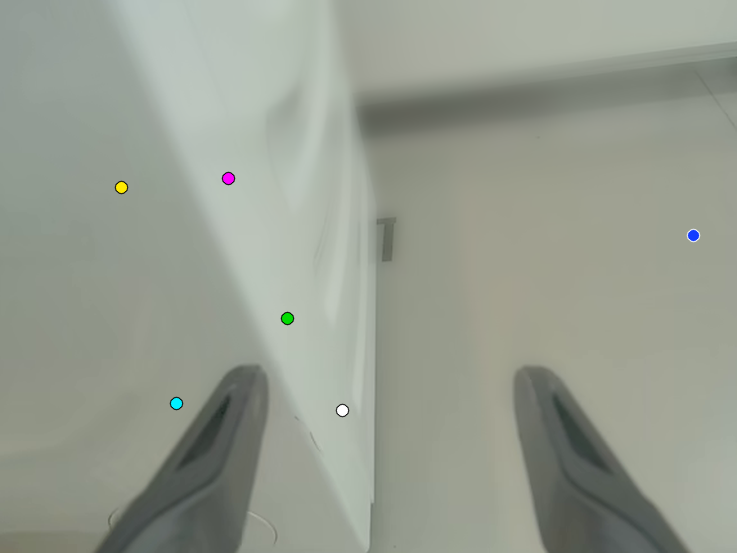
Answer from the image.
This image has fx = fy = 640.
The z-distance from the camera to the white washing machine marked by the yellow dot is 228 mm.
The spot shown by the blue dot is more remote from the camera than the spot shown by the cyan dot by 345 mm.
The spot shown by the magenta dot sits 259 mm from the camera.
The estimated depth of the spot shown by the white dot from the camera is 414 mm.
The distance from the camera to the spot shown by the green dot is 312 mm.
